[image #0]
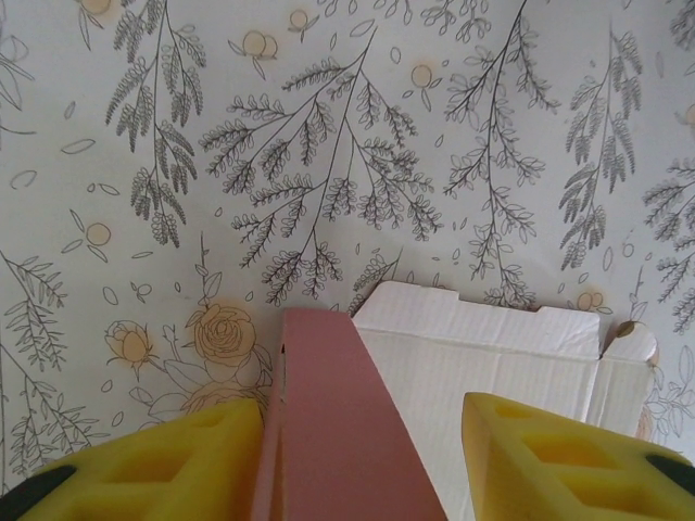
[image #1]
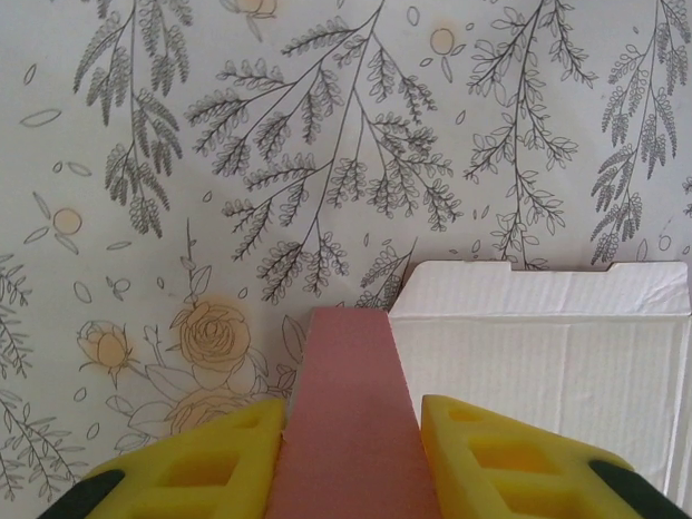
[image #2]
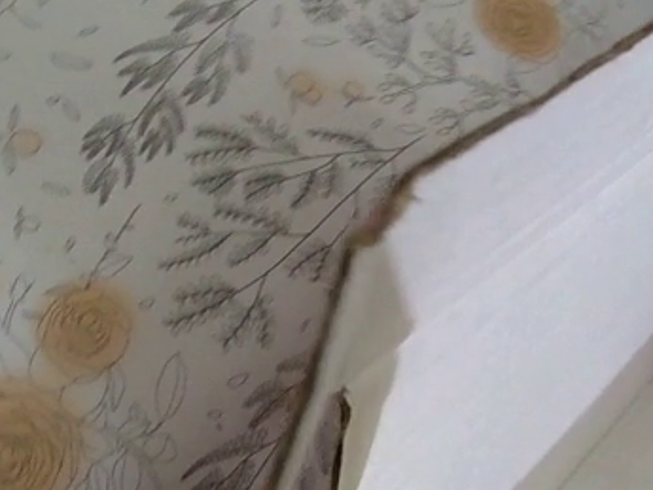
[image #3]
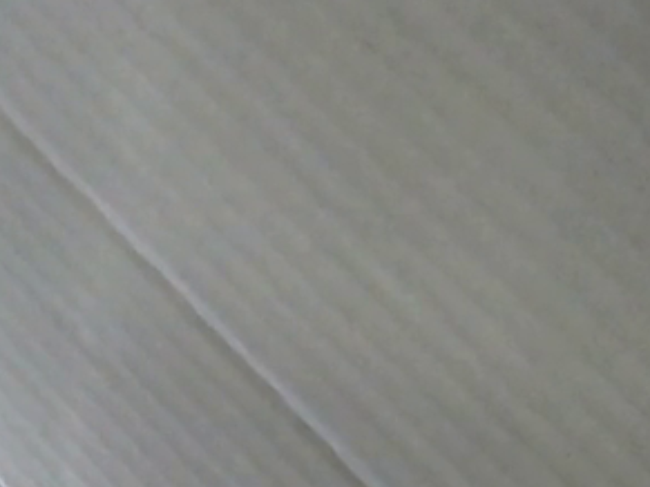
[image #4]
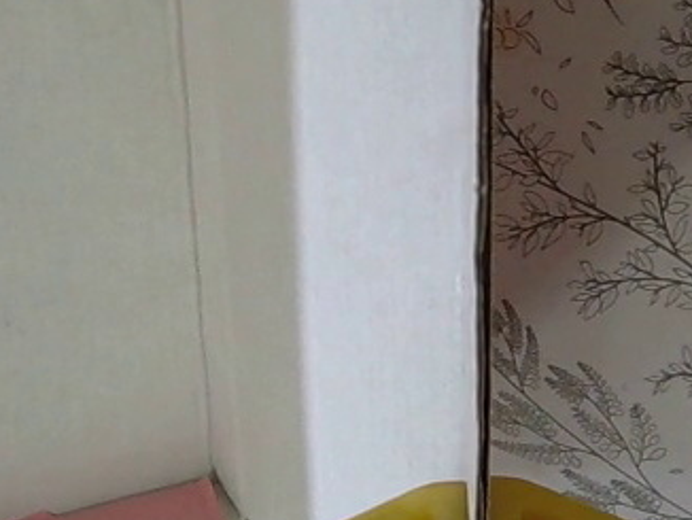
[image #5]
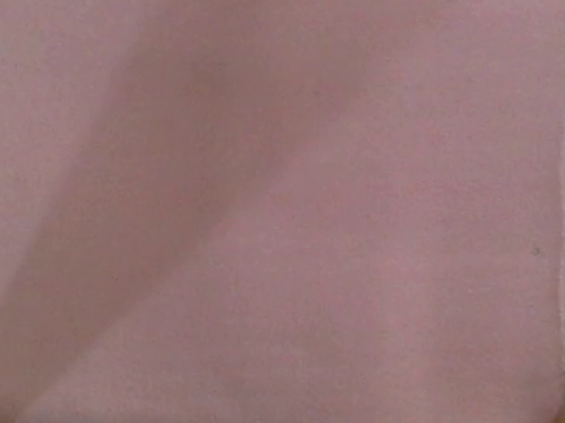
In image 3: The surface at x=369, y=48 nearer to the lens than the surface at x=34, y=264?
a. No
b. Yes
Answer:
b
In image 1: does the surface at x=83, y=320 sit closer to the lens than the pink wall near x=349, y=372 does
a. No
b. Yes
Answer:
a
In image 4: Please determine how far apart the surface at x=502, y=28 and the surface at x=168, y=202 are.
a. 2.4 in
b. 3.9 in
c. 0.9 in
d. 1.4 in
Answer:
b
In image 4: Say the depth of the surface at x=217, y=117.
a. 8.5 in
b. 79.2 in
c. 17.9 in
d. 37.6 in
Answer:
a
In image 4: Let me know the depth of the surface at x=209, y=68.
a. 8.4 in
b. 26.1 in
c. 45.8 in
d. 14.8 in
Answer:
a
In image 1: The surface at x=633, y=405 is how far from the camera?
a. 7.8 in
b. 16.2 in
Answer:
a
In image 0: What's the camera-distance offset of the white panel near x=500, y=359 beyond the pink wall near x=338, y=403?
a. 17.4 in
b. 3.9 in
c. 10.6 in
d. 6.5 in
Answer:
b
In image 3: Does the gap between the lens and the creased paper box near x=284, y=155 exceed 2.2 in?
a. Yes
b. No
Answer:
a
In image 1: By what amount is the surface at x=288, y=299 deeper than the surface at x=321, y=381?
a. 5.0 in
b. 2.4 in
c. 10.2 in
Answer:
b
